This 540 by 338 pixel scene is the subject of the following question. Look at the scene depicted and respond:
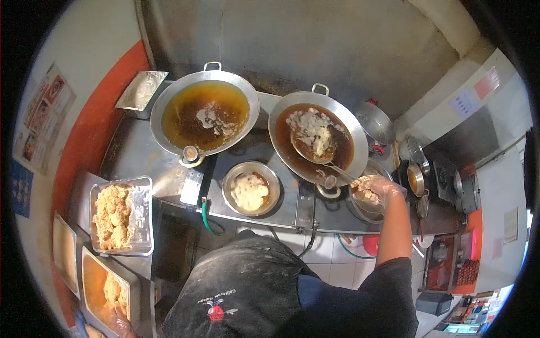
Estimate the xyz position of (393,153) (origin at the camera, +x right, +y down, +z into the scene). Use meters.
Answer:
(0.940, -0.128, 1.131)

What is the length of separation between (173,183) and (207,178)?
19.4 cm

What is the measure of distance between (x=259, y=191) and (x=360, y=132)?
22.48 inches

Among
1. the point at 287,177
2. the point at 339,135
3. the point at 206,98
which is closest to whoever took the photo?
the point at 206,98

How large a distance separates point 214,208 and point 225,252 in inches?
15.19

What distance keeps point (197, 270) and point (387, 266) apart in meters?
0.436

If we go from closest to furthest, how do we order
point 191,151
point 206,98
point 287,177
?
point 191,151, point 206,98, point 287,177

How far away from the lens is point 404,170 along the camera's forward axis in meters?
0.909

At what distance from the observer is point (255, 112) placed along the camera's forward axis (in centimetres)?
69.0

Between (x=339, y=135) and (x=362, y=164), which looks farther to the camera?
(x=339, y=135)

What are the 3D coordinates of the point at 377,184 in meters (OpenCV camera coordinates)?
(0.310, 0.043, 0.455)

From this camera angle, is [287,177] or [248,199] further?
[287,177]

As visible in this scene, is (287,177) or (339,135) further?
(287,177)

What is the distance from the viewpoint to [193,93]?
68.3 centimetres

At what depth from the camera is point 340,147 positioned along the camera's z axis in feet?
2.501

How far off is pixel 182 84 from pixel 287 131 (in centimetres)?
57.3

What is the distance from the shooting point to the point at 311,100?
31.74 inches

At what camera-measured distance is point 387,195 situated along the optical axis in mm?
426

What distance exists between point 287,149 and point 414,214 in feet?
3.645

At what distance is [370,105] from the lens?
1.021 meters

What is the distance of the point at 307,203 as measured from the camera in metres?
0.778

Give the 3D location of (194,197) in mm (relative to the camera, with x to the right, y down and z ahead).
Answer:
(-353, 118, 688)

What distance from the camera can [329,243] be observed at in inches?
56.63
